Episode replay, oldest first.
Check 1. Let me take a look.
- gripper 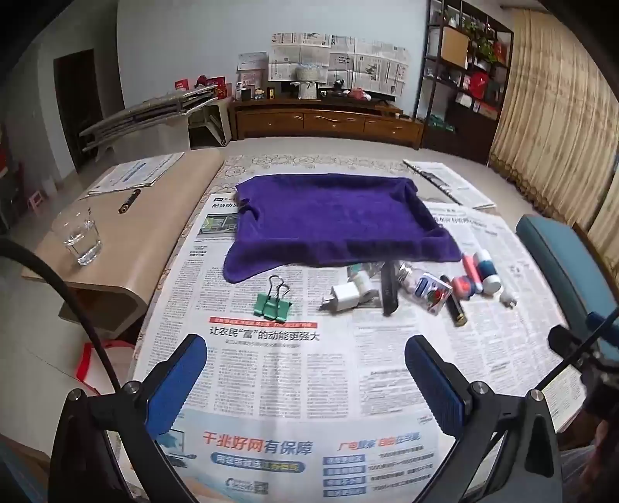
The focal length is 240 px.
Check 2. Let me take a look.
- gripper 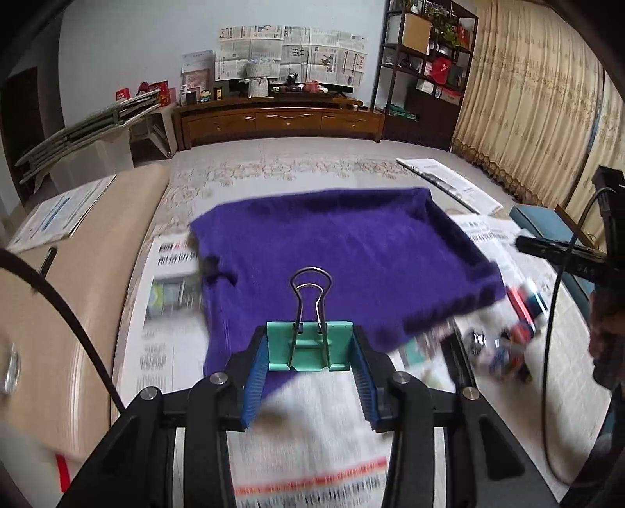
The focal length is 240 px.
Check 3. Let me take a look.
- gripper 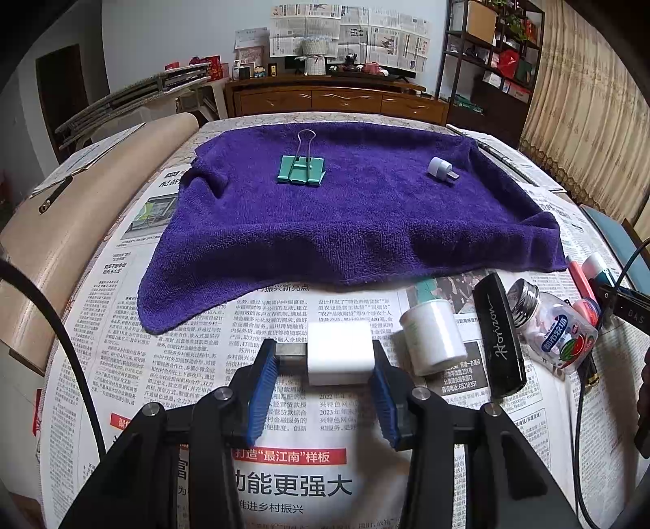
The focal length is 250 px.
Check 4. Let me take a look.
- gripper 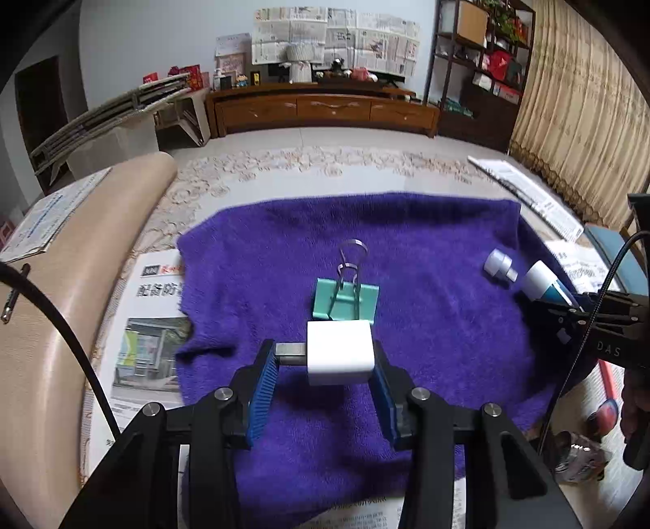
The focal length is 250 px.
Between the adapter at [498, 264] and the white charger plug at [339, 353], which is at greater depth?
The adapter.

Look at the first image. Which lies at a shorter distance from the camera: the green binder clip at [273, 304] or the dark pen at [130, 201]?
The green binder clip.

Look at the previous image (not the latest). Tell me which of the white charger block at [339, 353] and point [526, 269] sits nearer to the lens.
The white charger block at [339, 353].

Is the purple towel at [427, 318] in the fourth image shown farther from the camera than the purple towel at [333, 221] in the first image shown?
No.

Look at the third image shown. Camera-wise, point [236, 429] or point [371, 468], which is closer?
Point [236, 429].

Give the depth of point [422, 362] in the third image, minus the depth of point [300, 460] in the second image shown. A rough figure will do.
-3 cm.

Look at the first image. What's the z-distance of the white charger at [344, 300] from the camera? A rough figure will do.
Roughly 28 cm.

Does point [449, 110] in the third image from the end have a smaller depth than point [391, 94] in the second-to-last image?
No.

